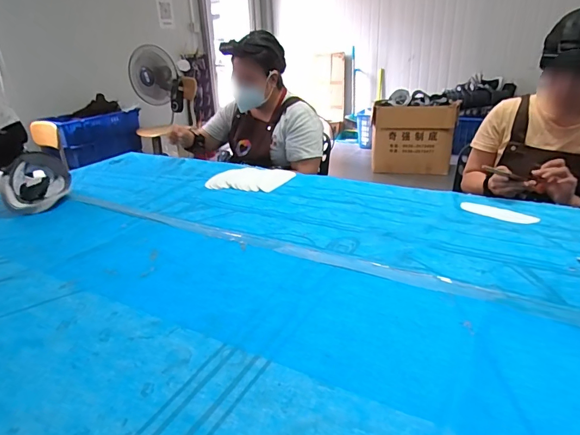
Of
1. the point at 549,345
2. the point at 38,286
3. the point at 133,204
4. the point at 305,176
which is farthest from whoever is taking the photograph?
the point at 305,176

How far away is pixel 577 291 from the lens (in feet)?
2.31

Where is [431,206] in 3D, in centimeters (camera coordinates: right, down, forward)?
(35.1, -2.8, 103.4)

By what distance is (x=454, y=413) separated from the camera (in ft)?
1.56

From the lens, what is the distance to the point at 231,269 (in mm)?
791

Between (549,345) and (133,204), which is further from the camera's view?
(133,204)

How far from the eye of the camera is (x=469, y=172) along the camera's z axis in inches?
53.31

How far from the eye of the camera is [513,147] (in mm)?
1239

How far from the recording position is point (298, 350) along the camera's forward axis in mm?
581

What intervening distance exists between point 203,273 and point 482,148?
3.256 ft

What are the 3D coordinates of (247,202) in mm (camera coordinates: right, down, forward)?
(-123, -44, 1135)

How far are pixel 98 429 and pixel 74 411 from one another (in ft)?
0.16

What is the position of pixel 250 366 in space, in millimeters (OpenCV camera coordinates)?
(-55, 205, 556)

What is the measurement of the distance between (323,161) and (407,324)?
125.6 centimetres

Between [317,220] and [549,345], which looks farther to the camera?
[317,220]

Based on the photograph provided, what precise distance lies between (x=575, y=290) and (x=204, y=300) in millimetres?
625

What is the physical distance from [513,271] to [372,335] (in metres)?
0.33

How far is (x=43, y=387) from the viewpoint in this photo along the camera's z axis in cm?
53.3

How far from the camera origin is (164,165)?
150.5cm

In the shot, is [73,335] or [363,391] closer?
[363,391]

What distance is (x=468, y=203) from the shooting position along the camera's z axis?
1030 mm

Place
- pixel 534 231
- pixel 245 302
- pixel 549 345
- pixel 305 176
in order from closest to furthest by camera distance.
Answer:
pixel 549 345 < pixel 245 302 < pixel 534 231 < pixel 305 176

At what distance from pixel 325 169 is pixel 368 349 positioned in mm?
1294
